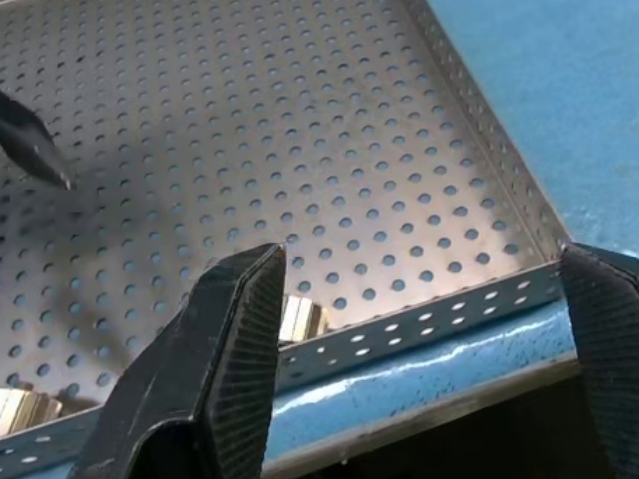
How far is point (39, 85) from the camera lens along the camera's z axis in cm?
36.7

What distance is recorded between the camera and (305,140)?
304mm

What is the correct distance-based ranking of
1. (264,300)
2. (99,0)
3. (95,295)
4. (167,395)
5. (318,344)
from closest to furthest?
(167,395)
(264,300)
(318,344)
(95,295)
(99,0)

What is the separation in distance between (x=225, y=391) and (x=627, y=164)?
0.856 feet

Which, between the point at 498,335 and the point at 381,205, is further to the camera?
the point at 381,205

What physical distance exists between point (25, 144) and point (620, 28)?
0.318 metres

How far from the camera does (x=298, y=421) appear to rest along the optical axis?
0.751 feet

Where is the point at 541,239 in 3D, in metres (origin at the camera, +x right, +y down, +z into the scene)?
(0.102, 0.000, 0.247)

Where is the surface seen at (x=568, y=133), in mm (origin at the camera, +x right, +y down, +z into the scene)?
(130, -55, 277)

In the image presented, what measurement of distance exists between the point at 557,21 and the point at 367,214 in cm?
17.4

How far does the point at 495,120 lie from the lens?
25.5 cm

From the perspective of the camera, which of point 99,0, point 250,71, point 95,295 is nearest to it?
point 95,295

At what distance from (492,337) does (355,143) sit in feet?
0.418

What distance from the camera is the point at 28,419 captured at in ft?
0.749

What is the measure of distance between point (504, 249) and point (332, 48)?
0.169 m

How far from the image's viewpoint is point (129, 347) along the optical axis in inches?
10.05

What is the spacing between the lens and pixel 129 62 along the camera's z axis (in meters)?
0.365

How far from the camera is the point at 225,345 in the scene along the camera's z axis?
7.2cm

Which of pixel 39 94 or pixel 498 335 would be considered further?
pixel 39 94

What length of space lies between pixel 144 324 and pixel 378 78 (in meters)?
0.185

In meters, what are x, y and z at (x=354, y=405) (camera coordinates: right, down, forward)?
(0.015, 0.068, 0.228)

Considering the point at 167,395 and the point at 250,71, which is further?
the point at 250,71

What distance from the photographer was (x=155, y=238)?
0.937 ft
